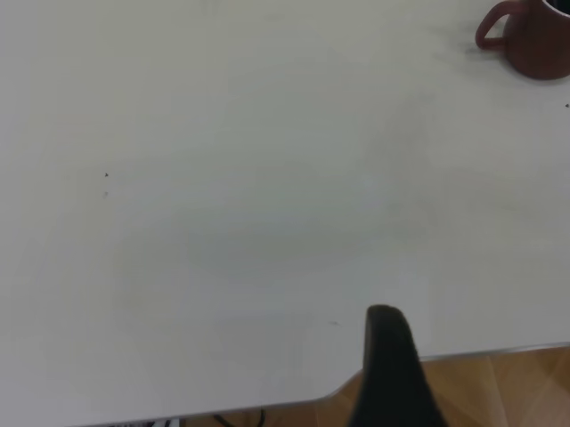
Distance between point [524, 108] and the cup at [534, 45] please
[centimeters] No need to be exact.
about 6 cm
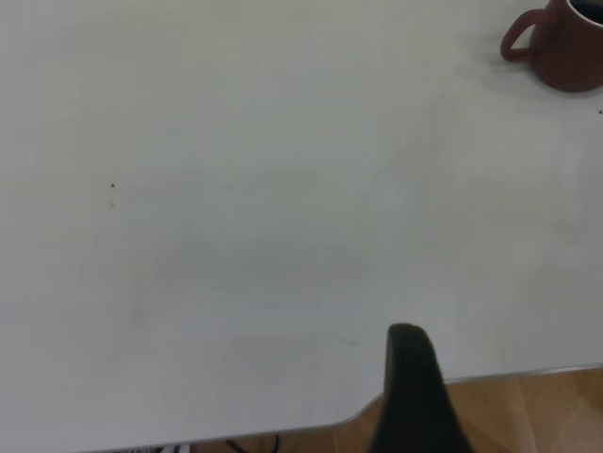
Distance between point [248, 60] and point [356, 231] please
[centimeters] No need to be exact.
about 23 cm
